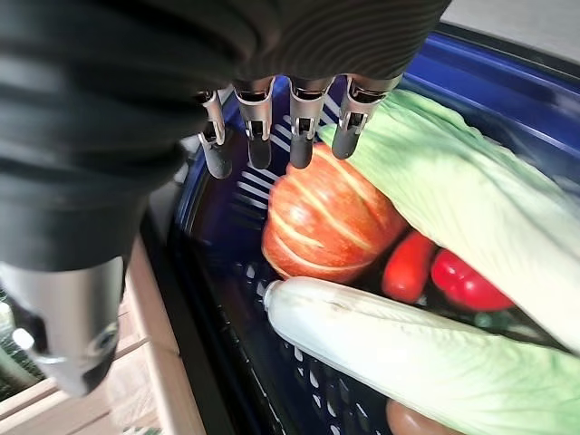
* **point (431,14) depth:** 6.7 centimetres
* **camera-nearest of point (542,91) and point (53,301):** point (53,301)
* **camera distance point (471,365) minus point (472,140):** -3.1 centimetres
